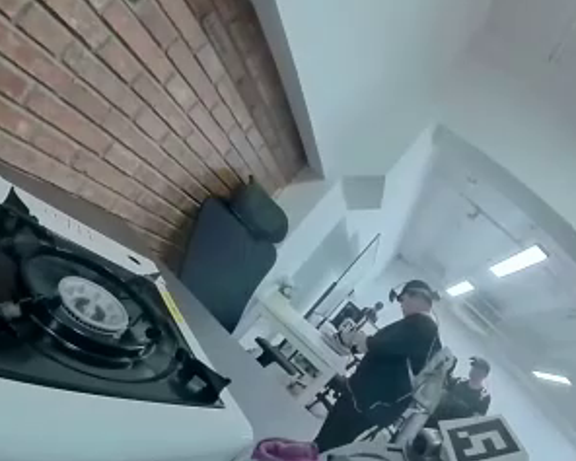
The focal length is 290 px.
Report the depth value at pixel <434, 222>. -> 426.3 centimeters from the camera.
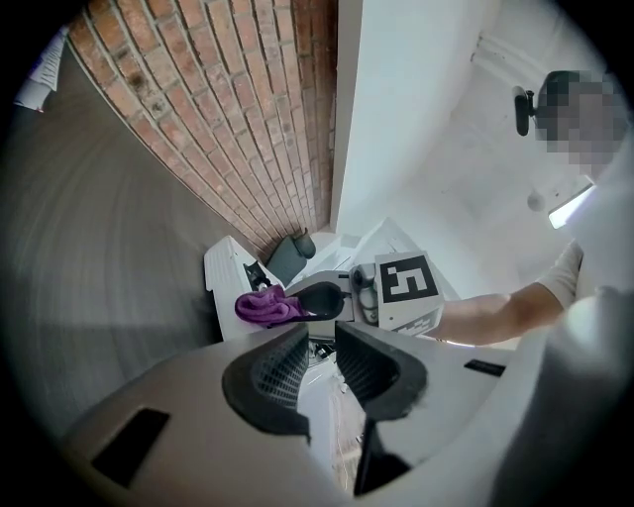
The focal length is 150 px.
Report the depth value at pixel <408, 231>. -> 170.2 centimeters from the camera.
